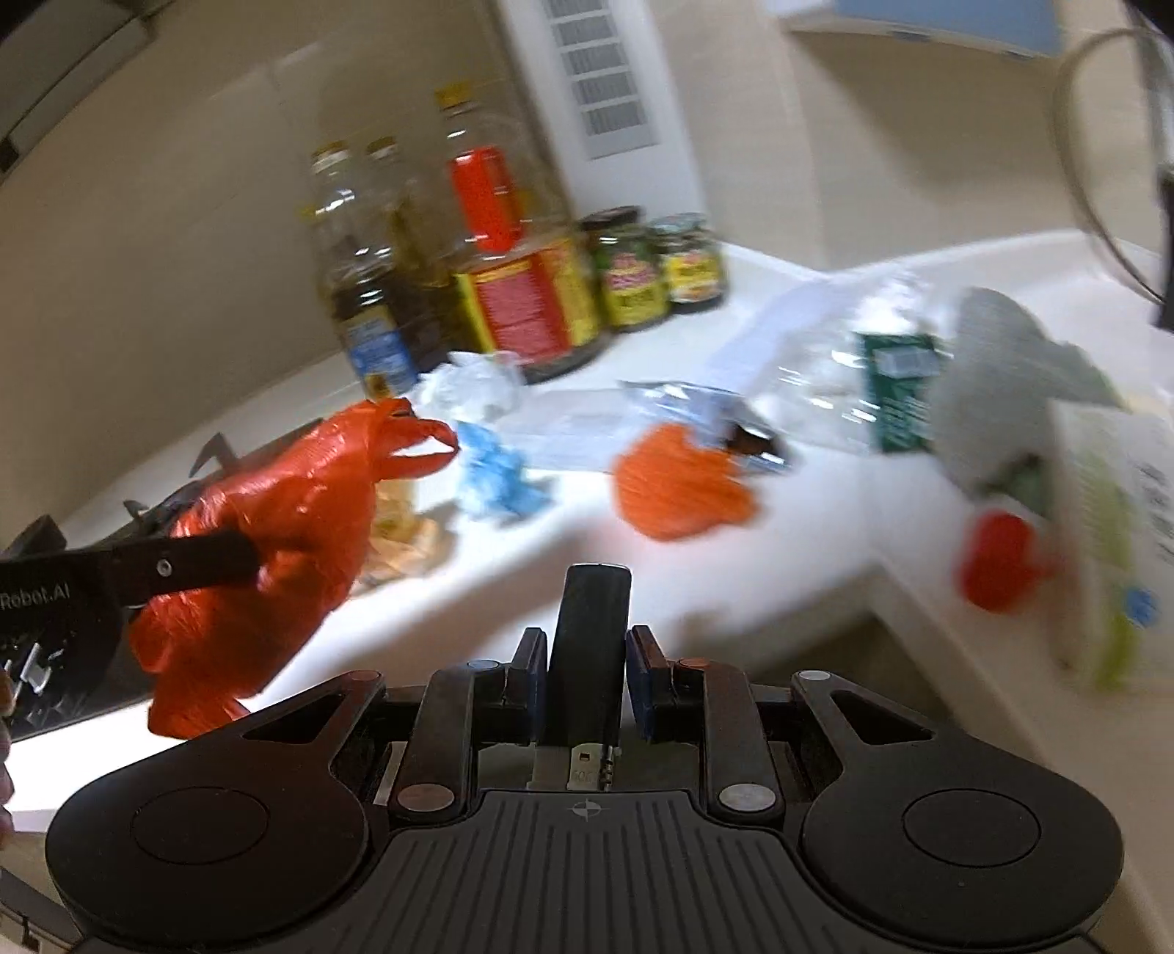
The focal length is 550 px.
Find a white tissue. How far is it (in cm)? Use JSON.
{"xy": [469, 384], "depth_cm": 44.8}
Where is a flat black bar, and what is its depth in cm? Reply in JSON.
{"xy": [591, 610], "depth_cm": 14.1}
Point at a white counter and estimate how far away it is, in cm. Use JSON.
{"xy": [513, 566], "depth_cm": 31.1}
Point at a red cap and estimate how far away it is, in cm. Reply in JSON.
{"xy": [999, 561], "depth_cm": 17.9}
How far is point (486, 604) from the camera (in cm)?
29.1
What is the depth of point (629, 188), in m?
0.529
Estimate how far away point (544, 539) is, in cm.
32.2
